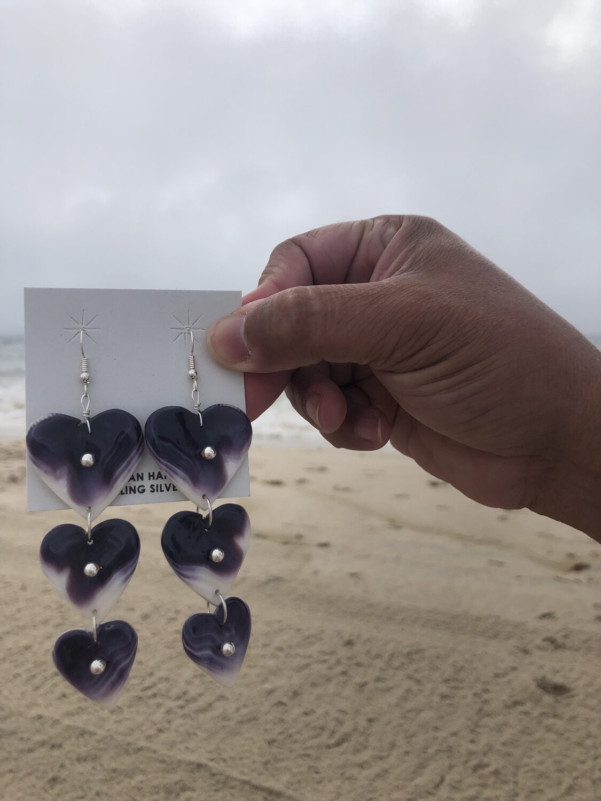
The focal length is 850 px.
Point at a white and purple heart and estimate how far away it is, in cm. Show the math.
Position in the image: (98, 453)
Opposite edges: (31, 461), (142, 452)
Size in the image = sqrt((142 - 31)^2 + (461 - 452)^2) = 111 px
Real size ≈ 2.7 cm
Depth = focal length * real size / size in the image = 850 * 2.7 / 111 = 20.7 cm
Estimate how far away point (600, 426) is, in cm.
27.0
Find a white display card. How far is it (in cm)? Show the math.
Position in the image: (124, 368)
Opposite edges: (25, 335), (244, 407)
Size in the image = sqrt((244 - 25)^2 + (407 - 335)^2) = 231 px
Real size ≈ 6.0 cm
Depth = focal length * real size / size in the image = 850 * 6.0 / 231 = 22.1 cm
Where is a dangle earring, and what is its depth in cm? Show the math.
Position in the image: (91, 549)
Opposite edges: (71, 318), (100, 703)
Size in the image = sqrt((100 - 71)^2 + (703 - 318)^2) = 386 px
Real size ≈ 9.4 cm
Depth = focal length * real size / size in the image = 850 * 9.4 / 386 = 20.7 cm
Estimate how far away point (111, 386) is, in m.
0.218
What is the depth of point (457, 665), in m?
0.307
